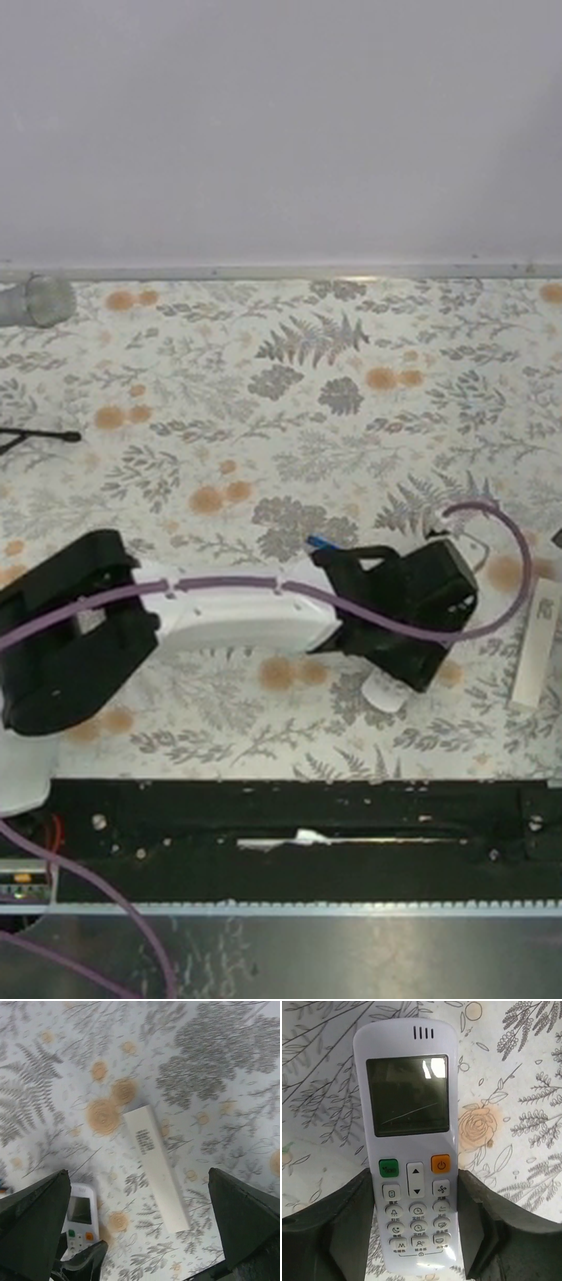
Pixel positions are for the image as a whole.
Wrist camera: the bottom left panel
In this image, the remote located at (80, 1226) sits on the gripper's left.
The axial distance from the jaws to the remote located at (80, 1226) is 1.8 inches.
